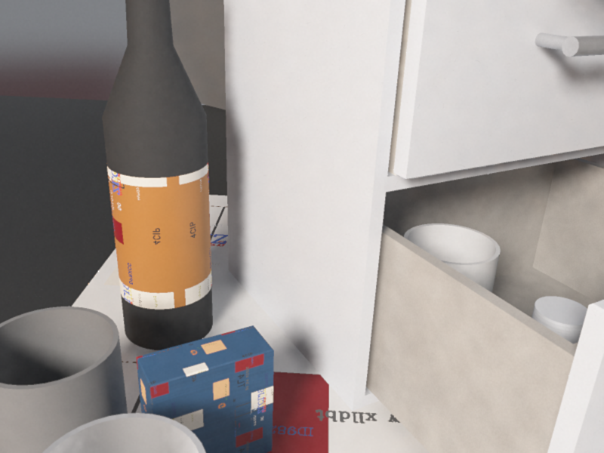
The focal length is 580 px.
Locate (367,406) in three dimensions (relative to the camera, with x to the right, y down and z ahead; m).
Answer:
(0.048, 0.132, 0.428)

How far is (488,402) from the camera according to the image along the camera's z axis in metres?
0.320

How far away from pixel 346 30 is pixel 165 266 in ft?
0.729

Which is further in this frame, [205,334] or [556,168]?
[556,168]

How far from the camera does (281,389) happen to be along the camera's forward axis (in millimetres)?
442

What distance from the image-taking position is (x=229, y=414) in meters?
0.354

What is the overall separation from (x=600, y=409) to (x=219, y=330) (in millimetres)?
319

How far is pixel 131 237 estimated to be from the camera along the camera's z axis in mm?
441

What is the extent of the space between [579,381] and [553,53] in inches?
8.27

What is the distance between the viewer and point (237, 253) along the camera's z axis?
1.891ft

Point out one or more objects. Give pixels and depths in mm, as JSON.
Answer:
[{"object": "box", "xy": [214, 389], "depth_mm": 341}, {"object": "mug", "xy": [54, 358], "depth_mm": 378}]

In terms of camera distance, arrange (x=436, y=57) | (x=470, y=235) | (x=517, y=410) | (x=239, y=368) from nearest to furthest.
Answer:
(x=517, y=410)
(x=436, y=57)
(x=239, y=368)
(x=470, y=235)

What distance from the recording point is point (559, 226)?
57.4 cm

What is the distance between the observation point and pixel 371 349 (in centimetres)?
41.7

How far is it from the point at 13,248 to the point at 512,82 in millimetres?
2532

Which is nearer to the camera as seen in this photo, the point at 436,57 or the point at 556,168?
the point at 436,57

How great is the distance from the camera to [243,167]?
0.525m

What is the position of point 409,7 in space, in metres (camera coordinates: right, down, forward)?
(0.059, -0.121, 0.321)
